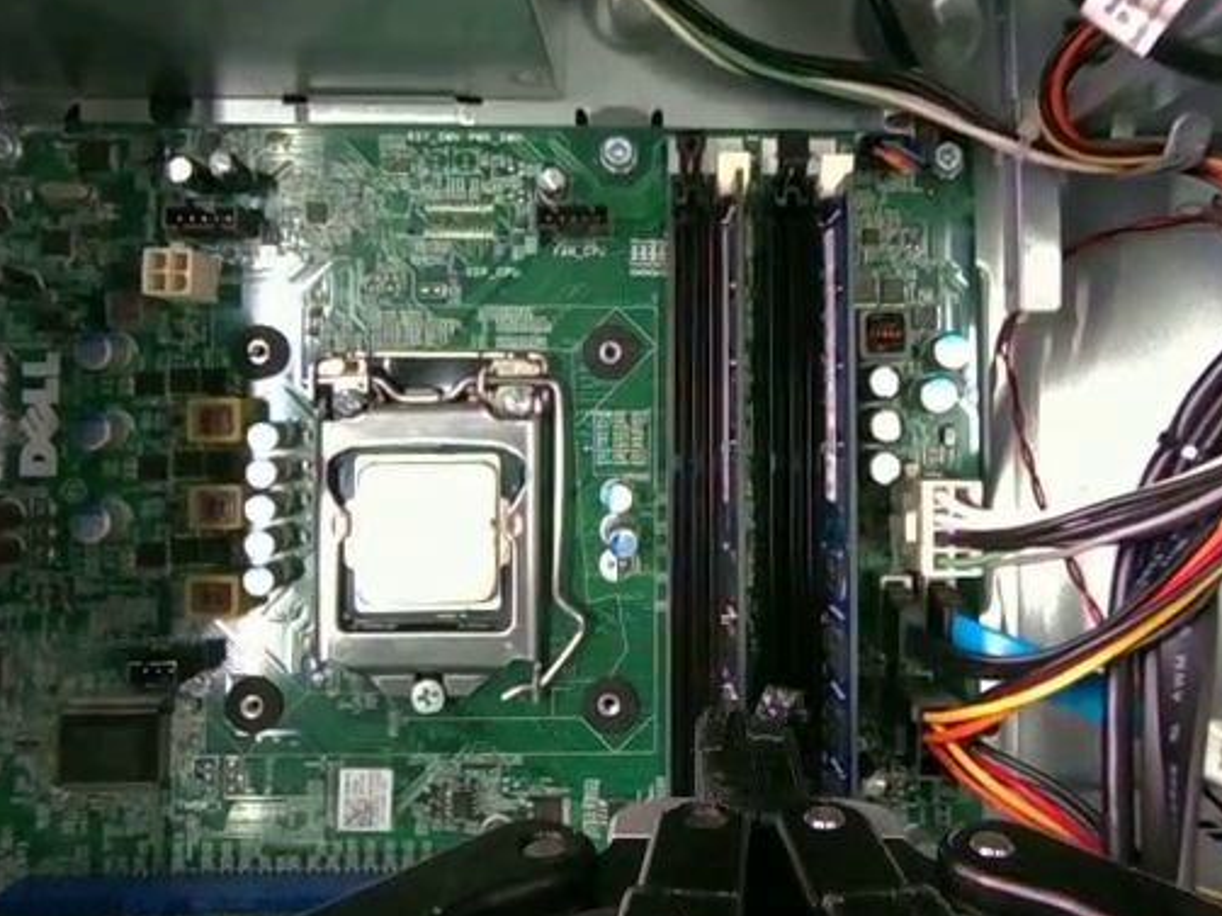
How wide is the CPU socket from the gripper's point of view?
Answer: Roughly 0.050 meters.
